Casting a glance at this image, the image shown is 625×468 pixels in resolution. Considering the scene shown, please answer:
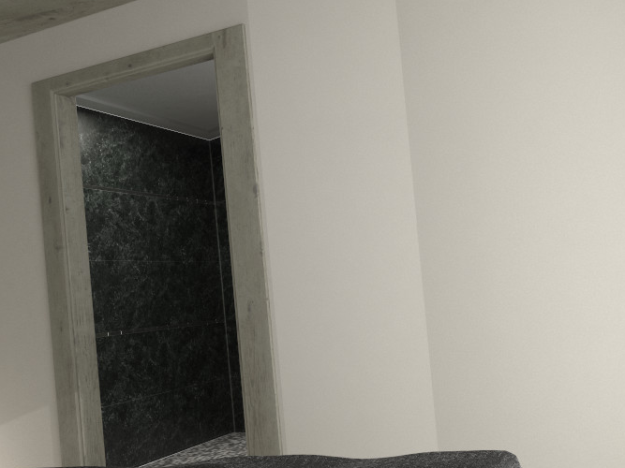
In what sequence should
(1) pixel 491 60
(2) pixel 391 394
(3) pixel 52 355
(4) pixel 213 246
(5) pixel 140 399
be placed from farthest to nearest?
(4) pixel 213 246 > (5) pixel 140 399 > (3) pixel 52 355 > (2) pixel 391 394 > (1) pixel 491 60

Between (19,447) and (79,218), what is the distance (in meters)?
1.35

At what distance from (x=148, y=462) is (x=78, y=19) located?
12.0 feet

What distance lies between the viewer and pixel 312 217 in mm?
3880

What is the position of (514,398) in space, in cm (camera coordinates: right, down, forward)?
(85, 70, 337)

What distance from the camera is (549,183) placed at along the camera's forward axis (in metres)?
3.29

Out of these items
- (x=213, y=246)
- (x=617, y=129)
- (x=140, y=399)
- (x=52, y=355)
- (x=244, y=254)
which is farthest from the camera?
(x=213, y=246)

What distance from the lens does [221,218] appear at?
808 centimetres

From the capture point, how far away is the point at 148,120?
7.24 metres

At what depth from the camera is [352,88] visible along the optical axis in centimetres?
381

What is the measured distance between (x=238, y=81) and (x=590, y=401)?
2.22 meters

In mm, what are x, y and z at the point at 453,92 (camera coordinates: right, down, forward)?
(613, -624, 3562)

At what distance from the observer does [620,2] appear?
10.3 feet

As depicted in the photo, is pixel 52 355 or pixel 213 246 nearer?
pixel 52 355

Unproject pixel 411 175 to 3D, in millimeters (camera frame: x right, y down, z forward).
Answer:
(445, -264, 3675)

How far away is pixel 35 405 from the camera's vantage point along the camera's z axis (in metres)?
4.90

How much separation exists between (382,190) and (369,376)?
851 millimetres

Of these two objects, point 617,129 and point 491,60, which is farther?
point 491,60

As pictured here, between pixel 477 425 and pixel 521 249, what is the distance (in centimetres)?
79

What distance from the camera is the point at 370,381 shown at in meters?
3.73

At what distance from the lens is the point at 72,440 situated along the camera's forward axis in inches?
185

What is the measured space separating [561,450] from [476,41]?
178 cm

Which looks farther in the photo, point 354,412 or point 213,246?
point 213,246
